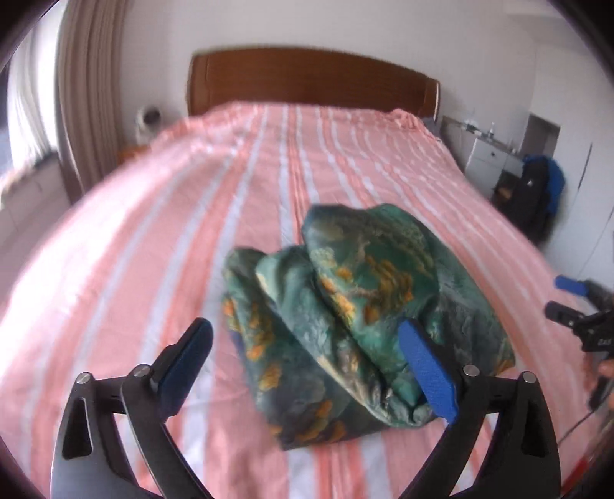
Looking at the striped bed at column 154, row 238 and the surface at column 297, row 198, the one further back is the surface at column 297, row 198.
Straight-line distance, the striped bed at column 154, row 238 to the surface at column 335, row 125: 1225 millimetres.
When the surface at column 302, row 438 and the surface at column 291, row 118 are compared by distance to the camera, the closer is the surface at column 302, row 438.
Looking through the camera, the surface at column 226, row 125 is about 1244 millimetres away.
Out of the surface at column 164, row 233 and the surface at column 201, row 83, closest to the camera is the surface at column 164, row 233.
Seen from the camera, the surface at column 335, row 125 lies at a depth of 1270 millimetres.
